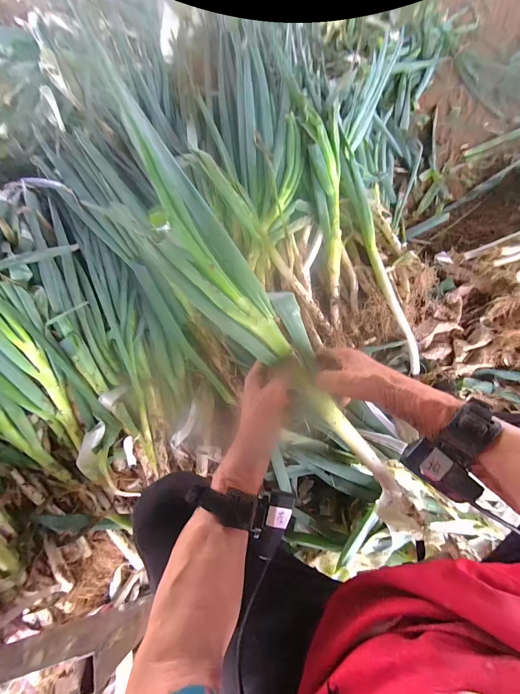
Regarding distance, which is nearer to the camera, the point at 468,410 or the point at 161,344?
the point at 468,410

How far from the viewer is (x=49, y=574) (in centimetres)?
57.2

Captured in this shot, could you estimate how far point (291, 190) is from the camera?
83.1cm

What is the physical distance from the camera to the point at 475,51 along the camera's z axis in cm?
140.9

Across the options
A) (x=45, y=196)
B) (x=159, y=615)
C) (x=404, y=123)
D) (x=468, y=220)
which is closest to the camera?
(x=159, y=615)

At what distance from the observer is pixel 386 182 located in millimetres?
1024

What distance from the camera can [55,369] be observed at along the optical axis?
650 mm

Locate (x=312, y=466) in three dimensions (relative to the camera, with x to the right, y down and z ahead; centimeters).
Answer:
(13.6, 30.9, 68.0)

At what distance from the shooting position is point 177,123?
37.65 inches

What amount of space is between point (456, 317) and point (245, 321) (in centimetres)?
78.7

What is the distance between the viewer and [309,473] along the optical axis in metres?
0.68

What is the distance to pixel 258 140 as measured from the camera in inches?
33.09

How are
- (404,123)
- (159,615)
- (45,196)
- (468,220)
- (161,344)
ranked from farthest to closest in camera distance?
(404,123) > (468,220) > (45,196) > (161,344) > (159,615)

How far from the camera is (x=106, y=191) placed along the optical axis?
86.5 cm

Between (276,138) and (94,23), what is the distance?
695 mm

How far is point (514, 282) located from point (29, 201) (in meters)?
1.37

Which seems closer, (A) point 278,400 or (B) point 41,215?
(A) point 278,400

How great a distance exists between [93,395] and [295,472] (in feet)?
1.67

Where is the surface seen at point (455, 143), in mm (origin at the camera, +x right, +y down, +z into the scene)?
(820, -828, 1215)

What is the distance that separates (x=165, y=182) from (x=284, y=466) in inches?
24.03

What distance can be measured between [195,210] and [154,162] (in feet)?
0.23

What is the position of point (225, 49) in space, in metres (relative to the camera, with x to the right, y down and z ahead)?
(-0.095, -0.872, 0.944)

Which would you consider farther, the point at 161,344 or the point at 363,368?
the point at 161,344
